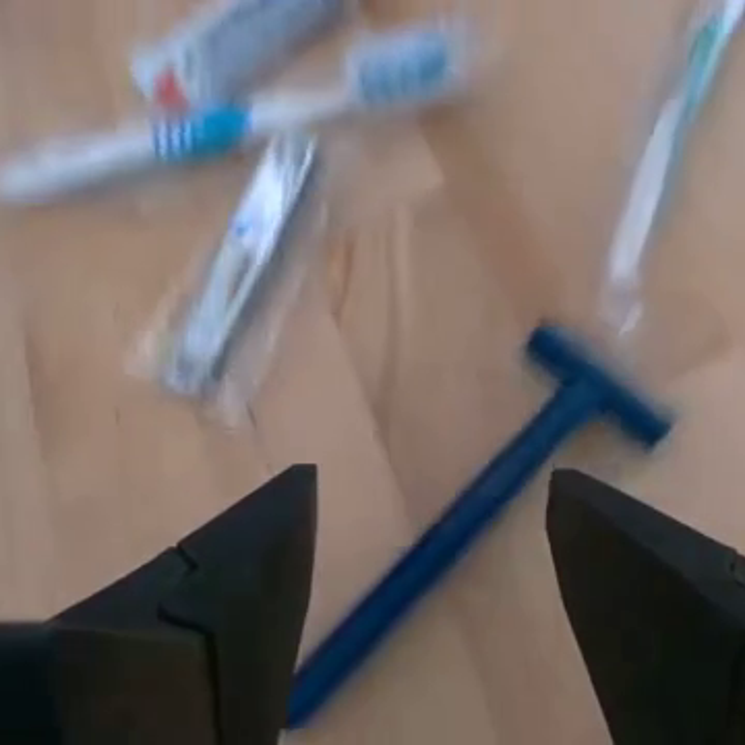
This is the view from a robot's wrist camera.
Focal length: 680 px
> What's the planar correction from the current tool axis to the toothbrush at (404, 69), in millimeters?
Move 4 mm to the left and 71 mm up.
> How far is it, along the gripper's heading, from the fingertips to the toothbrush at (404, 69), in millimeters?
121 mm from the fingertips.
